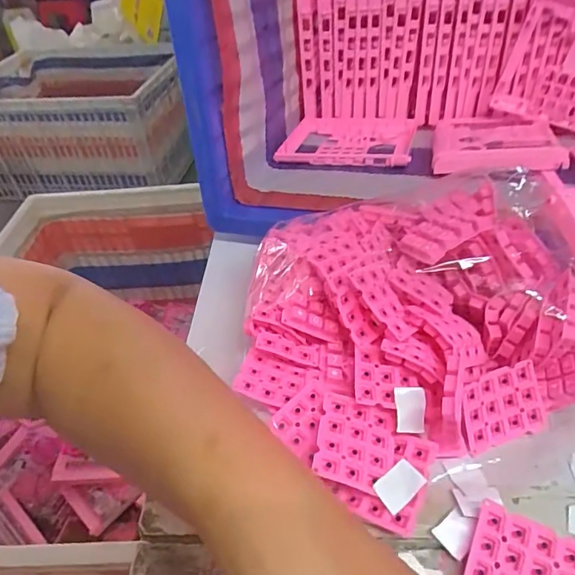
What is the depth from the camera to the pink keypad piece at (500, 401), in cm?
33.2
